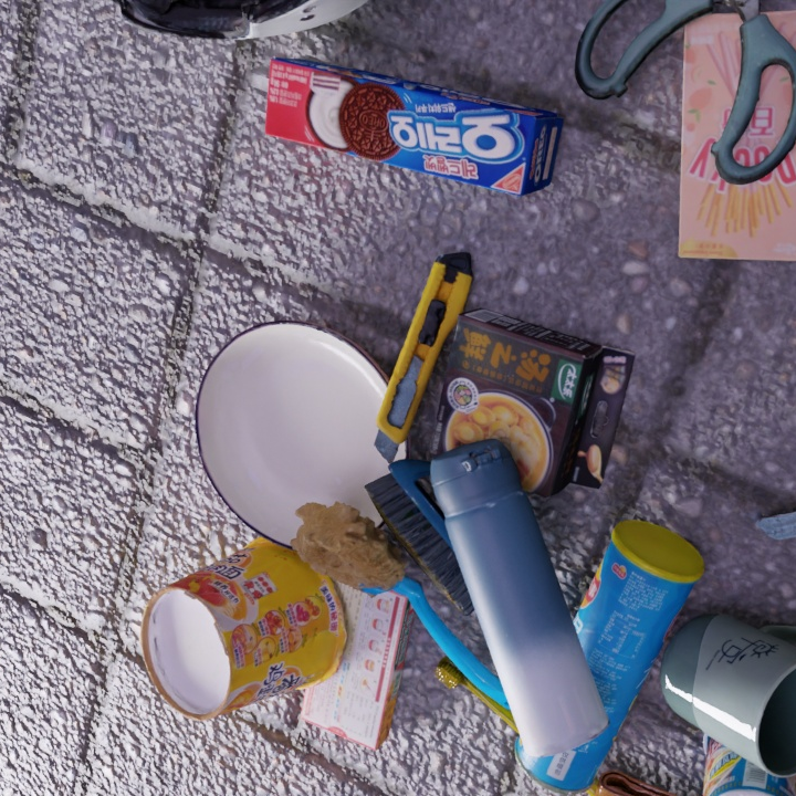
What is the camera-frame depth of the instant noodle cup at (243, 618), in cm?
82.6
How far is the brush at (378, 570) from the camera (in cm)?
79.4
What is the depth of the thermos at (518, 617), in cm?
71.5
